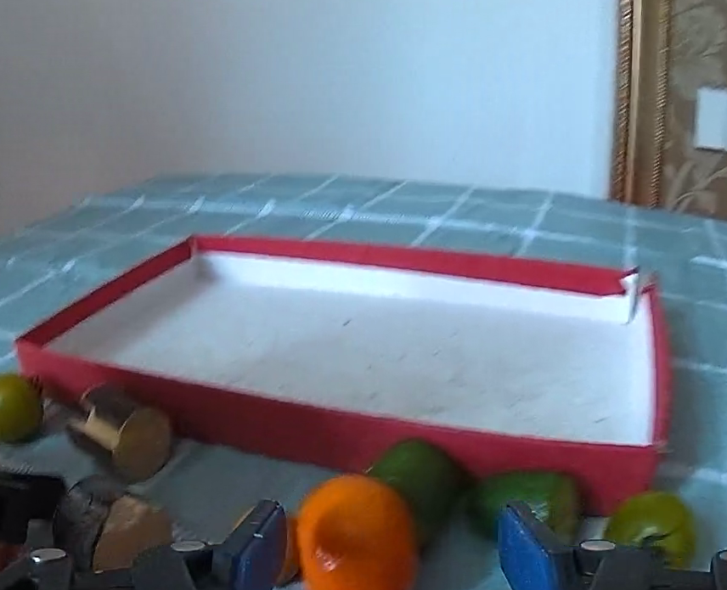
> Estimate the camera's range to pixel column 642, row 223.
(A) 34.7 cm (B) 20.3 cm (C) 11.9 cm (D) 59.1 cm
(D)
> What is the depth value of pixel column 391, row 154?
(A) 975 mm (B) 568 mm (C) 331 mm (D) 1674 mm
(A)
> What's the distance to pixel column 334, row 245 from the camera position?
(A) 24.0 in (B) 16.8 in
(B)
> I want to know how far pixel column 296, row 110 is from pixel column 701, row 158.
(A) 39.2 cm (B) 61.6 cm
(B)
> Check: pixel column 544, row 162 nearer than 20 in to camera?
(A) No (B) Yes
(A)
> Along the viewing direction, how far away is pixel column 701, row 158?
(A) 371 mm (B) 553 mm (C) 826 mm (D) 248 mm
(C)
